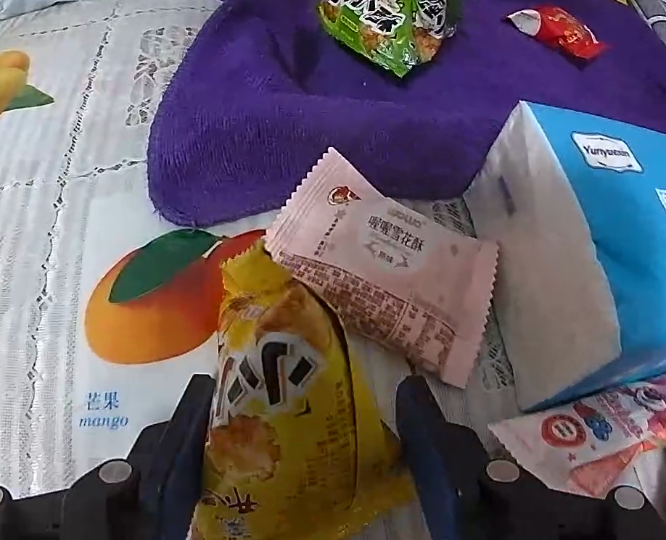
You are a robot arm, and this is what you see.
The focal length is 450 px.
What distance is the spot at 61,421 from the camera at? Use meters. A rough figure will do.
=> 0.11 meters
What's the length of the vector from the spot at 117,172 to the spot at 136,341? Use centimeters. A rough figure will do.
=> 7 centimeters
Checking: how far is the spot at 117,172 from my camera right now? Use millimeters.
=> 157 millimeters
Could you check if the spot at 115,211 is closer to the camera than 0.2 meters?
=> Yes
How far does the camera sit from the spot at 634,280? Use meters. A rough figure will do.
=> 0.10 meters
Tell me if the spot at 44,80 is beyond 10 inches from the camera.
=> No
